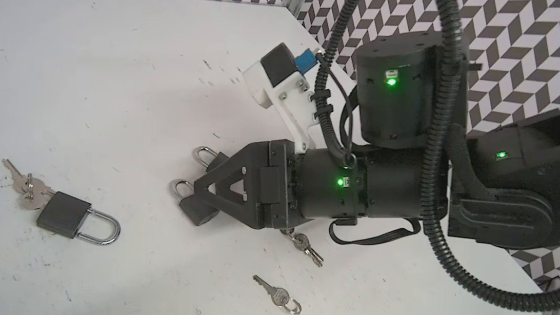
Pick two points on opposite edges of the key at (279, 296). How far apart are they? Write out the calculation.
Physical size ~ 5.4 cm
Opposite edges: (252, 278), (300, 310)
Apparent size = sqrt((300 - 252)**2 + (310 - 278)**2) = 58 px
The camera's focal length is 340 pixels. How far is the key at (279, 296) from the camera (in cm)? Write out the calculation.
Distance from the camera = focal length * physical size / apparent size = 340 * 5.4 / 58 = 31.7 cm
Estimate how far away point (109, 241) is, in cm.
29.3
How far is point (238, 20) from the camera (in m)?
0.627
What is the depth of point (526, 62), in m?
0.539
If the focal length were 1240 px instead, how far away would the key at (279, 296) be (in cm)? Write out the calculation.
Distance from the camera = focal length * physical size / apparent size = 1240 * 5.4 / 58 = 115.4 cm
